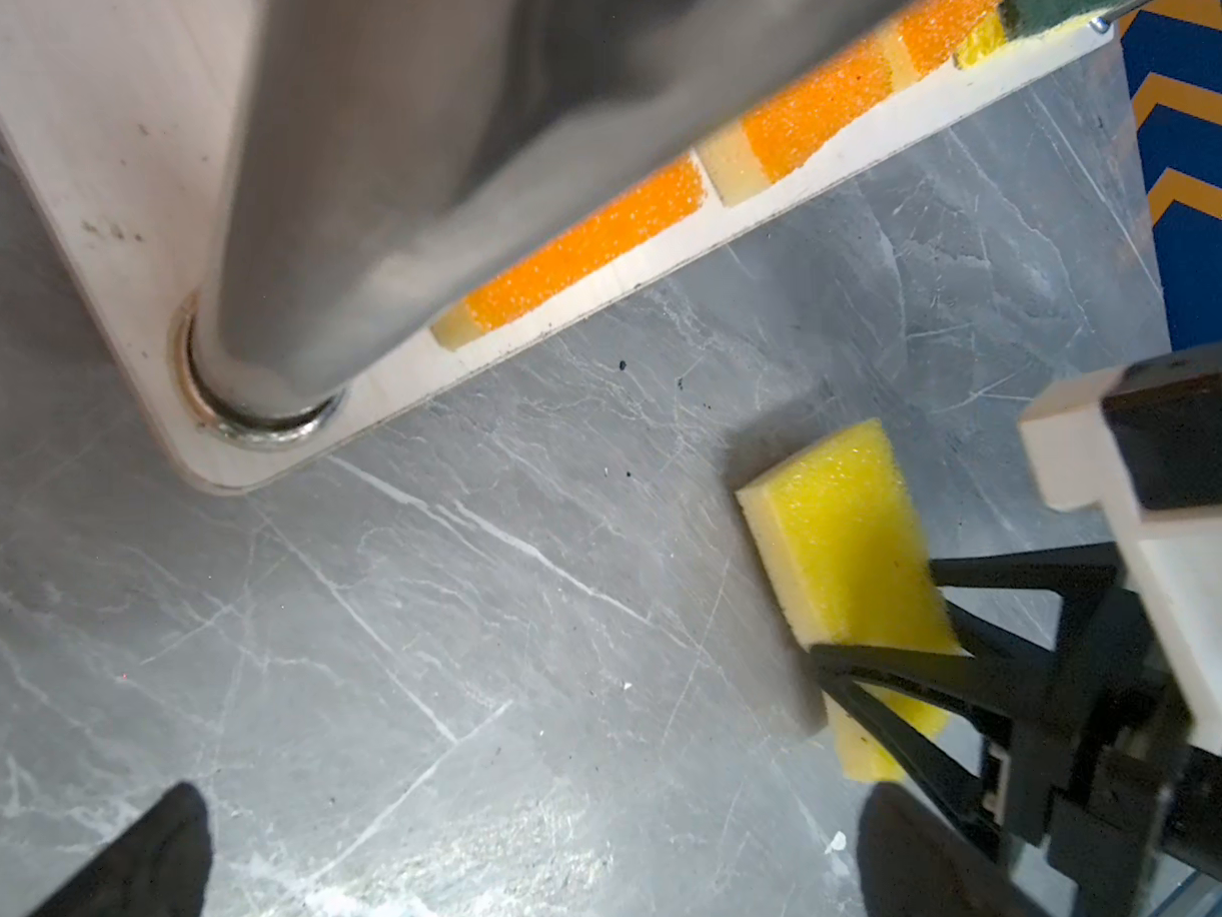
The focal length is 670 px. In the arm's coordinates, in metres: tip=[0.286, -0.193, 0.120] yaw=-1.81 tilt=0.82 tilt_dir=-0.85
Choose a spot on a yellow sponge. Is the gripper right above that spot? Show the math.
Yellow sponge: pixel (832, 513)
Where the gripper would land: (334, 698)
Error right in the image ~ 0.183 m
Error up in the image ~ 0.054 m
Image right, in the arm's axes = (cos(yaw), sin(yaw)) = (cos(-1.81), sin(-1.81)) = (-0.237, -0.972)
Image up, in the arm's axes = (-sin(yaw), cos(yaw)) = (0.972, -0.237)
Move = error right * image right + error up * image up = 0.183 * (-0.237, -0.972) + 0.054 * (0.972, -0.237) = (0.009, -0.191) m
Goal = tip + move = (0.286, -0.193) + (0.009, -0.191) = (0.295, -0.384) m
Length of the move = sqrt(0.009**2 + (-0.191)**2) = 0.191 m
Lined up (within 0.02 m)? 0.191 >= 0.02, so no
